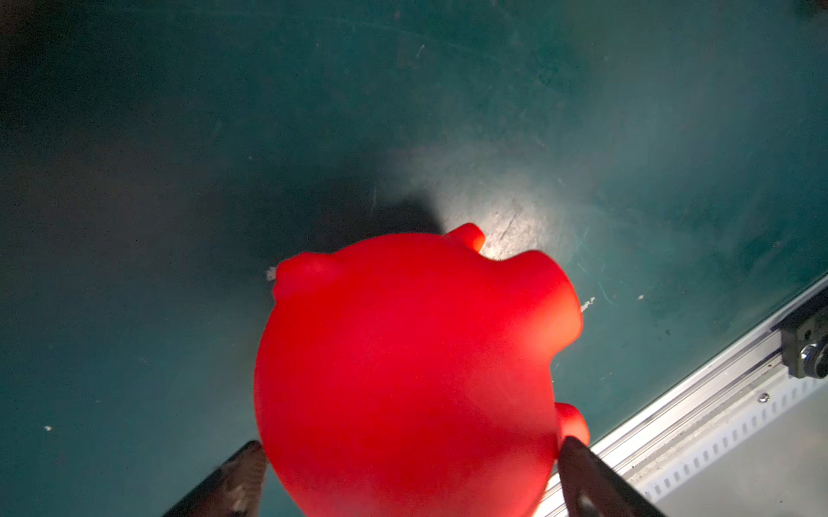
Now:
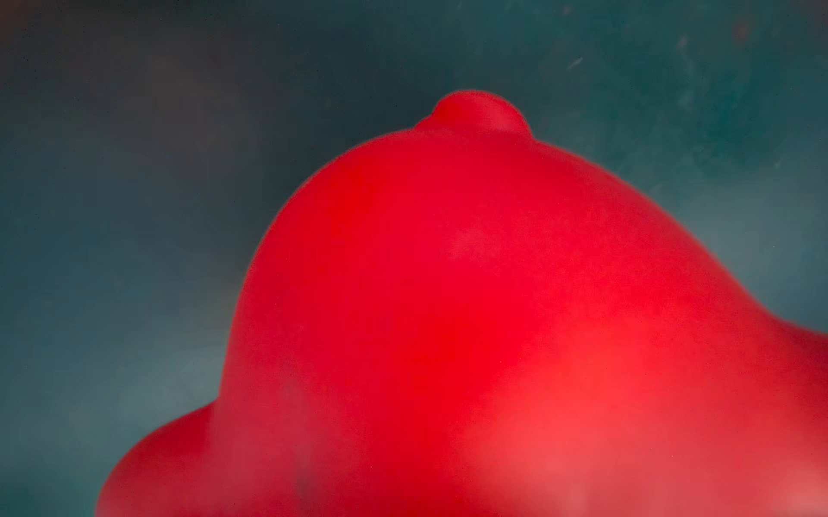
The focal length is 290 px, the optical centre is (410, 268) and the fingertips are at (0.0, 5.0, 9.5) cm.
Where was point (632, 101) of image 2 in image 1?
[476, 58]
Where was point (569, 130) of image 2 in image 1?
[439, 98]
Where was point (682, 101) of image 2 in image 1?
[513, 41]
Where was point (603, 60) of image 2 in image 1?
[441, 37]
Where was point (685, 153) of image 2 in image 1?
[534, 78]
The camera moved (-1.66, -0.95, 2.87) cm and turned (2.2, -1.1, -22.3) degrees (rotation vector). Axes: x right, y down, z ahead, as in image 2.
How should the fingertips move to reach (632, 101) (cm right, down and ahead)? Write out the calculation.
In image 1: (476, 58)
Lens distortion: small, but non-square pixels can throw off triangulation
Depth by eye ≈ 10.3 cm
Right of the camera ≈ 7.9 cm
Down from the camera ≈ -5.6 cm
From the fingertips = (right, down, depth) - fingertips = (7.9, -5.6, 10.3) - (0.0, 5.0, 9.5) = (7.9, -10.6, 0.8) cm
Between the fingers? no
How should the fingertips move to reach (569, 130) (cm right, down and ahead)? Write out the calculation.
In image 1: (439, 98)
Lens distortion: small
Without the rotation = (439, 98) rotated by (-2.2, 1.1, 22.3) degrees = (503, 136)
Disparity in x = 503 - 569 = -66 px
Pixels from centre = 503 - 410 = 93 px
Depth = (focal length * move right - pixels from centre * move ahead) / disparity = (290 * (-1.66) - 93 * 2.87) / (-66) = (-481.4 - 266.91) / (-66) = -748.31 / (-66) = 11.3 cm
Right of the camera ≈ 6.2 cm
Down from the camera ≈ -5.1 cm
From the fingertips = (right, down, depth) - fingertips = (6.2, -5.1, 11.3) - (0.0, 5.0, 9.5) = (6.2, -10.1, 1.8) cm
Between the fingers? no
